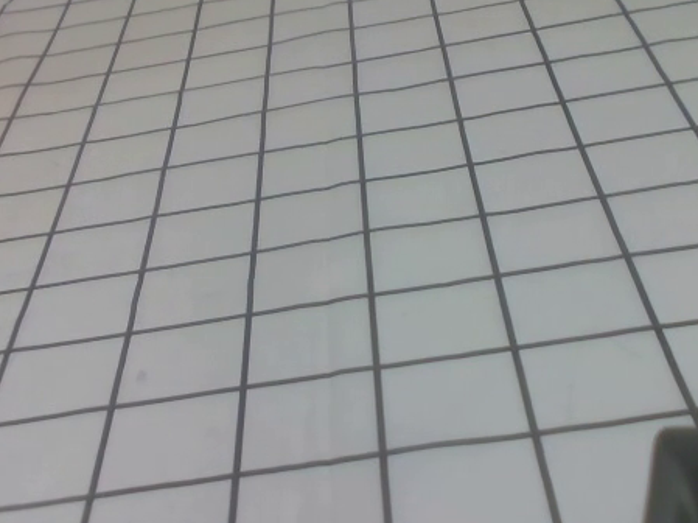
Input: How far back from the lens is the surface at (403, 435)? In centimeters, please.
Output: 29.7 centimeters
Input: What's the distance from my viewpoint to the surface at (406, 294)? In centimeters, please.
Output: 35.2 centimeters
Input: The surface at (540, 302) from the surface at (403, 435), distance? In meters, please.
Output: 0.075 meters
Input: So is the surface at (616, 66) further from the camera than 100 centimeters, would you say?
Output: nope
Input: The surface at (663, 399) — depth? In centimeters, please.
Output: 28.8 centimeters
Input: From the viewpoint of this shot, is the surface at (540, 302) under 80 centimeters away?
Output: yep
